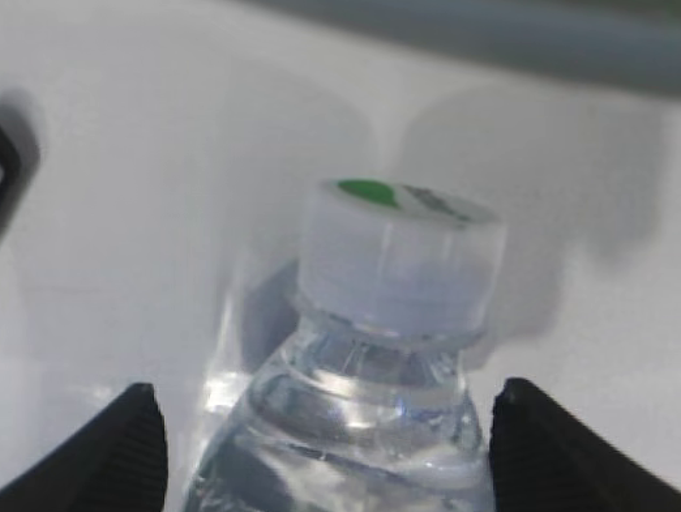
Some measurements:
[INFO] fingertip distance (the bottle at (343, 486)): 23 millimeters
